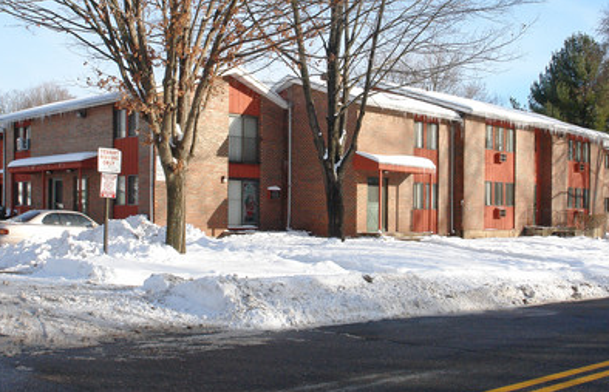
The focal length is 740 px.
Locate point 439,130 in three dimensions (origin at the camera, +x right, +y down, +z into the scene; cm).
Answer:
(639, -311, 3497)

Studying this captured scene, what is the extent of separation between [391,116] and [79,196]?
1448 centimetres

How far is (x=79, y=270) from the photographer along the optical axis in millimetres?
14925

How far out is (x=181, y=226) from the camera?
57.3 feet

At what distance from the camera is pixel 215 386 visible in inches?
276

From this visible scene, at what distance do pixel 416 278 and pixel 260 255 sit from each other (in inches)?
205

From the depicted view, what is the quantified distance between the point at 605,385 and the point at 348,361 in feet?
8.75

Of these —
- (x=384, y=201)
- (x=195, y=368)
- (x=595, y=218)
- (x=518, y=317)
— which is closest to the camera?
(x=195, y=368)

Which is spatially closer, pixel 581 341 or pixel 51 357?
pixel 51 357

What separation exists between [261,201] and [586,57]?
35626mm

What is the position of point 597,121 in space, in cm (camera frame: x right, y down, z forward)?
(2227, -571, 5618)

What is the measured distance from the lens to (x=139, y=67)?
1586 centimetres

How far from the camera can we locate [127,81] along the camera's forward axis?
1585cm

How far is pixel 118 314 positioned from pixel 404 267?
8.11m

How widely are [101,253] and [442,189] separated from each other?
2170 centimetres

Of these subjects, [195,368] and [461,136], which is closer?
[195,368]

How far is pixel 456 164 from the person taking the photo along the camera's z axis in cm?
3569

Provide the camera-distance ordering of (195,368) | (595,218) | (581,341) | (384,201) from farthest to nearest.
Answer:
(595,218), (384,201), (581,341), (195,368)

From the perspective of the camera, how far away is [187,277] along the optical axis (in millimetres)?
14402

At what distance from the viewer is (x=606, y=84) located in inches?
1666

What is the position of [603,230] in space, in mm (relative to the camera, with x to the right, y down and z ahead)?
(17592, 2034, 43742)

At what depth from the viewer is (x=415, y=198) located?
33.9 metres

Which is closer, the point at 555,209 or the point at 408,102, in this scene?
the point at 408,102
